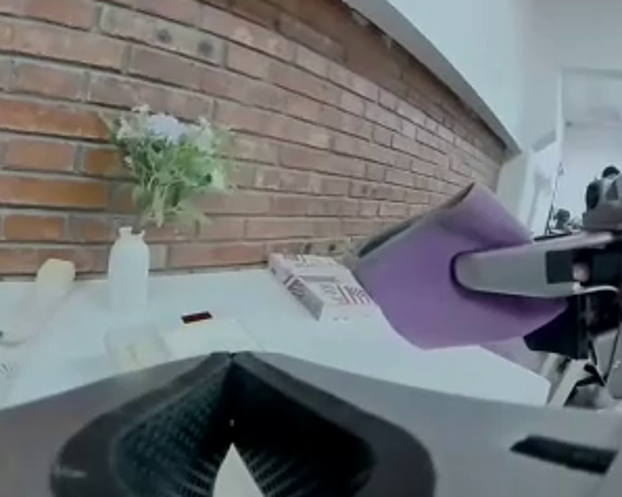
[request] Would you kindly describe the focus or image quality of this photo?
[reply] The image is somewhat soft and blurry, with wide-angle distortion.
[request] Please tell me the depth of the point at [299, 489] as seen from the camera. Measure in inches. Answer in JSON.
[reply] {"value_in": 3.2}
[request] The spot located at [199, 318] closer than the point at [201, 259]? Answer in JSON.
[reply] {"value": true}
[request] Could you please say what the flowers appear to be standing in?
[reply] A white vase or bottle
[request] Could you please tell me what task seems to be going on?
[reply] A robot gripper seems to be handling a piece of purple material above a white table.
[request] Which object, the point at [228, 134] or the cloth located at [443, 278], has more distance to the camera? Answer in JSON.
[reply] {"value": "point at [228, 134]"}
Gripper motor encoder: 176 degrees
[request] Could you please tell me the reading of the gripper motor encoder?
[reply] 176 degrees
